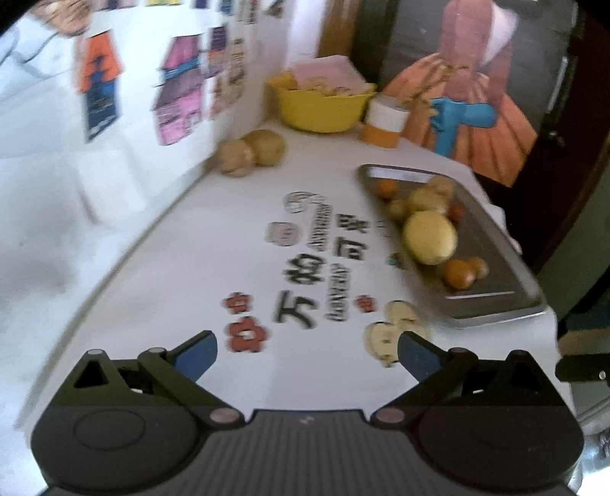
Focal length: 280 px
Q: Estimate the real-world distance between the point at column 299, row 333 and the point at column 268, row 334. Use centimetres. Just the number.
A: 2.4
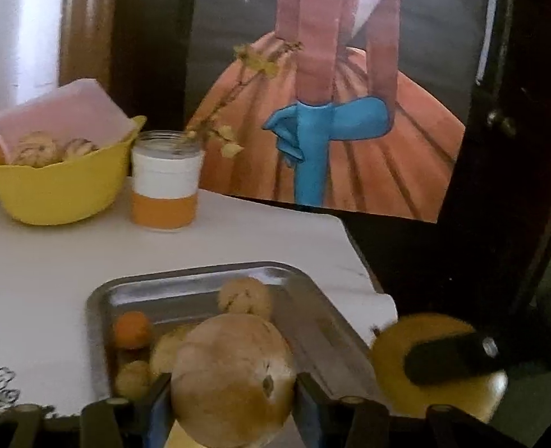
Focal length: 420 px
Q: Estimate the real-world distance between the point at column 352, row 387 and the point at column 399, row 279. Use centimetres. Just the number.
A: 75.0
